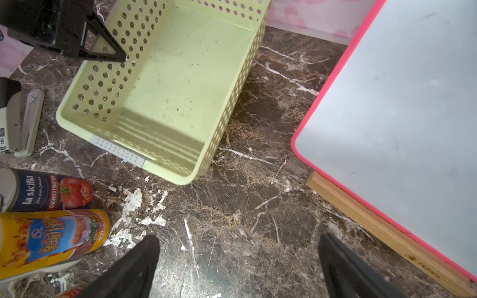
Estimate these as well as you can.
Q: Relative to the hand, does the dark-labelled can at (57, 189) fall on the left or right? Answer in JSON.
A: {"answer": "left"}
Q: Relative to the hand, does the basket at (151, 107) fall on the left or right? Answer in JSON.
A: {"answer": "left"}
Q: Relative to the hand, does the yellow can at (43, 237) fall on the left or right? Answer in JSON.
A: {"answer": "left"}
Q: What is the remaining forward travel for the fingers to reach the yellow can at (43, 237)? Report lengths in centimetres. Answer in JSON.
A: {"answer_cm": 7.1}
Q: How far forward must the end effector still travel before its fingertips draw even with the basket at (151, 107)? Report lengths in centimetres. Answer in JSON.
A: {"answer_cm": 26.0}
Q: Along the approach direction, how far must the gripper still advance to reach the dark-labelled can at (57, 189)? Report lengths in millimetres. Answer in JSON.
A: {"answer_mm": 140}
